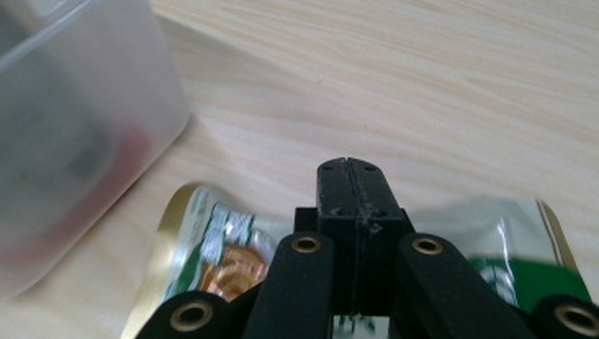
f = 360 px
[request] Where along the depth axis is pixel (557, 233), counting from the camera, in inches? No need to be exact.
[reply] Close to 6 in.
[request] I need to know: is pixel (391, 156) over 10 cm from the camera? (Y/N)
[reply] Y.
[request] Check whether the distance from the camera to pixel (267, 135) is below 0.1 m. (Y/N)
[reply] N.
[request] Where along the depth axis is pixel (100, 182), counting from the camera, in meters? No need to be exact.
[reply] Around 0.16 m.
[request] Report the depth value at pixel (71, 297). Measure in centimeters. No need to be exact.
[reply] It's roughly 16 cm from the lens.
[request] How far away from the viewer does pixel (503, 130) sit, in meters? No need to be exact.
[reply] Roughly 0.18 m from the viewpoint.
